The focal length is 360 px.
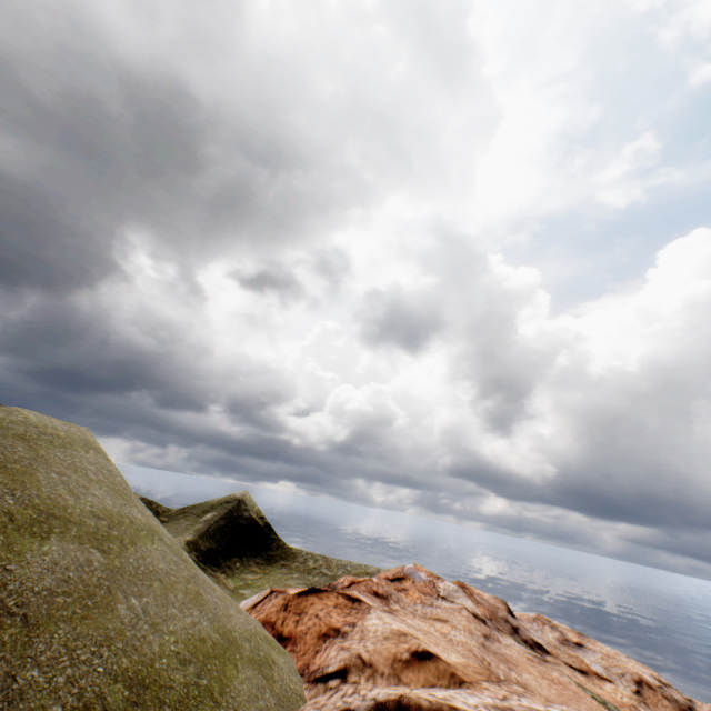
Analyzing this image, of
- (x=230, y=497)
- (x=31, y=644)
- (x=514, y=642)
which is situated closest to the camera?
(x=31, y=644)

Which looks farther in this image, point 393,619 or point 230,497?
point 230,497

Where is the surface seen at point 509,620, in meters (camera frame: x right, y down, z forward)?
(10.61, 18.27, 24.52)

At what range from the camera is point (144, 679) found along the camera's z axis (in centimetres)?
580

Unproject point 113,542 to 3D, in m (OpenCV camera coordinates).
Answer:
(-5.20, 4.03, 7.64)

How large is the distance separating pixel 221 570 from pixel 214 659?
59.3ft

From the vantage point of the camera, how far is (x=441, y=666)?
400 inches

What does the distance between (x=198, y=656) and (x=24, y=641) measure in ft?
10.5

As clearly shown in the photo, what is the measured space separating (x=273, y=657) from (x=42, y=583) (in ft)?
21.9

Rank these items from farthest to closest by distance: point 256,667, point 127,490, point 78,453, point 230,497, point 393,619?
point 230,497 > point 393,619 > point 127,490 > point 78,453 > point 256,667

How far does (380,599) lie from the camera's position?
1531cm

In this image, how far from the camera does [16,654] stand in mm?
4812

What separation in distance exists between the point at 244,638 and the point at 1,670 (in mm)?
5783

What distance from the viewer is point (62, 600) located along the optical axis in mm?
5785

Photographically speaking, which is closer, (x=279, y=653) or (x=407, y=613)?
(x=279, y=653)

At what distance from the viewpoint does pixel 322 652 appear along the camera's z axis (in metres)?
10.9

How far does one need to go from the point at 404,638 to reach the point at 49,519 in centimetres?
1023

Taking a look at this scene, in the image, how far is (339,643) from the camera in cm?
1095

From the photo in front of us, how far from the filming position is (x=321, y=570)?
24938 mm

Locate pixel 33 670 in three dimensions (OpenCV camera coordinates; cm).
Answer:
(-434, 425, 480)

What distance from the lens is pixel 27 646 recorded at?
16.3 ft

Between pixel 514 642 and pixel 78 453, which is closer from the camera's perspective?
pixel 78 453

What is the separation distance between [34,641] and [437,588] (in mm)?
19465
